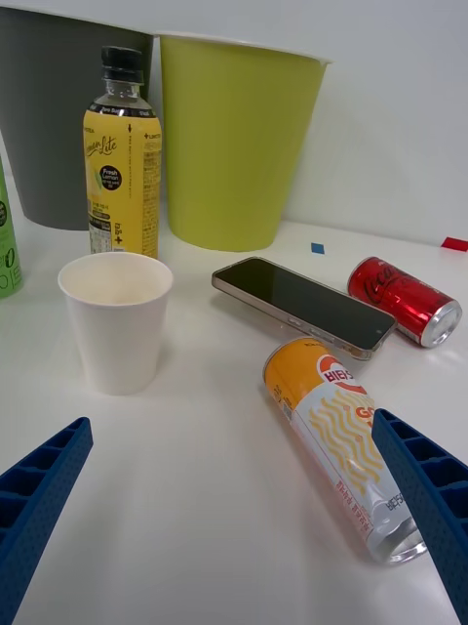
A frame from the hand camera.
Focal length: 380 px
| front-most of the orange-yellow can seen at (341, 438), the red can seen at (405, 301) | the orange-yellow can |
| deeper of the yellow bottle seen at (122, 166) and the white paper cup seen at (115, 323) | the yellow bottle |
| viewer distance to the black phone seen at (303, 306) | 0.334 meters |
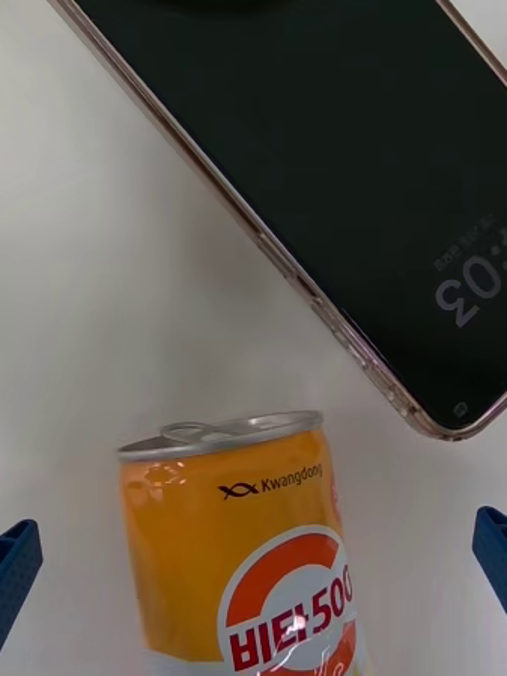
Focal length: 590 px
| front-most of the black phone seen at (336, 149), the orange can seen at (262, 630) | the orange can |
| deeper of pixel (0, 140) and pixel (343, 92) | pixel (0, 140) |
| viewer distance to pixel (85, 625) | 0.165 meters |
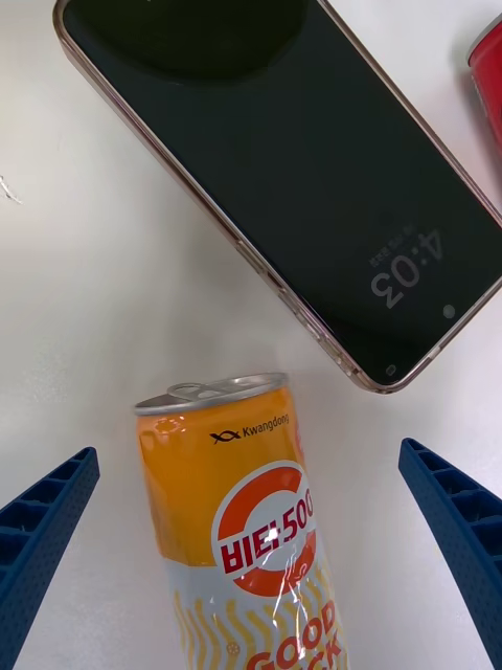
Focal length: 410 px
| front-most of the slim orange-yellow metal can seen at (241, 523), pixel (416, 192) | the slim orange-yellow metal can seen at (241, 523) |
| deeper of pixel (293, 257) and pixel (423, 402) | pixel (423, 402) |
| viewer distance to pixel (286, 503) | 0.117 meters |
